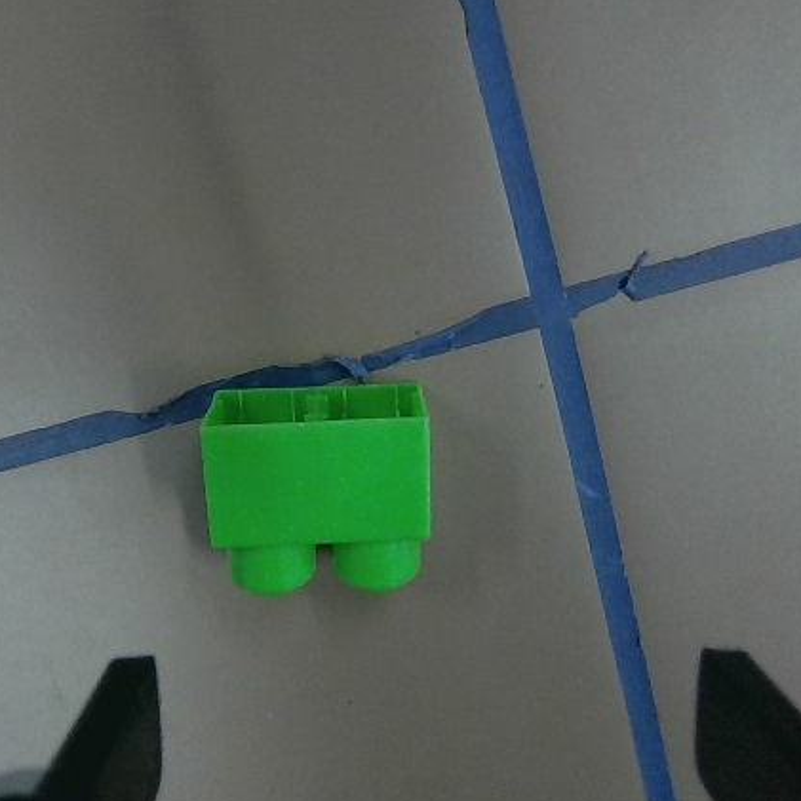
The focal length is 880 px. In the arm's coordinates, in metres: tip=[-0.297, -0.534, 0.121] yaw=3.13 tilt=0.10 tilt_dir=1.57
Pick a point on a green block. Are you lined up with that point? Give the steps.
Green block: pixel (314, 489)
Going straight down, the gripper lands at: (402, 506)
Gap right in the image ≈ -0.024 m
Gap up in the image ≈ 0.006 m
Image right, in the arm's axes = (cos(yaw), sin(yaw)) = (cos(3.13), sin(3.13)) = (-1.000, 0.012)
Image up, in the arm's axes = (-sin(yaw), cos(yaw)) = (-0.012, -1.000)
Move = gap right × image right + gap up × image up = -0.024 × (-1.000, 0.012) + 0.006 × (-0.012, -1.000) = (0.024, -0.006) m
Target = tip + move = (-0.297, -0.534) + (0.024, -0.006) = (-0.273, -0.540) m
Length of the move = √(0.024² + (-0.006)²) = 0.025 m
Lined up (within 0.02 m)? 0.025 ≥ 0.02, so no
